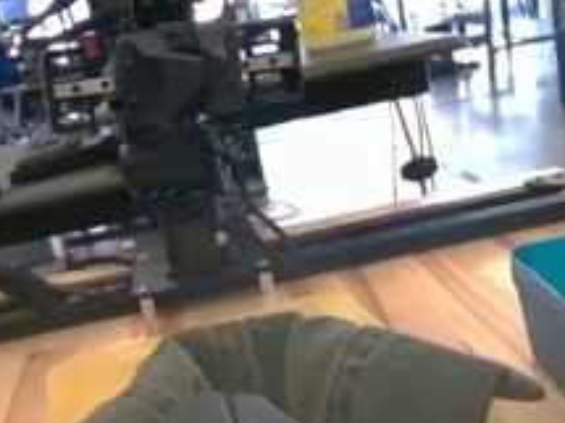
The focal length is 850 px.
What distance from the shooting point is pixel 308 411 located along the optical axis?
12.59 inches

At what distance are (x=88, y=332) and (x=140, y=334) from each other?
5.9 centimetres

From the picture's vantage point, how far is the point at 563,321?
480mm

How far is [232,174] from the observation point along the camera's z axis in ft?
2.504

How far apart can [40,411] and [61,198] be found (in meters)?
0.515

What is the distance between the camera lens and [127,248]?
914 mm

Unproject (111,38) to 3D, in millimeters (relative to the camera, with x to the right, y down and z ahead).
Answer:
(-128, -128, 631)

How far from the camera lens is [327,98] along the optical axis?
1.117 m

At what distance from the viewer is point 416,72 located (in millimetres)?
1133

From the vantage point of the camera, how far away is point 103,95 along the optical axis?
58.2cm

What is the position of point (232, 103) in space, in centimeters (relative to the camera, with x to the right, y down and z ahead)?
(-3.6, -7.1, 58.1)

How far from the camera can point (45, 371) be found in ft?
2.161

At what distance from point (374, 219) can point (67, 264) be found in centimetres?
34.7

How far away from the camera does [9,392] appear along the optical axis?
2.062 feet

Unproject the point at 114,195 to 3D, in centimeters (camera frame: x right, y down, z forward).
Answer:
(-21.8, -2.0, 108.2)

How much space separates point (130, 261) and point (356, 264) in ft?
0.800
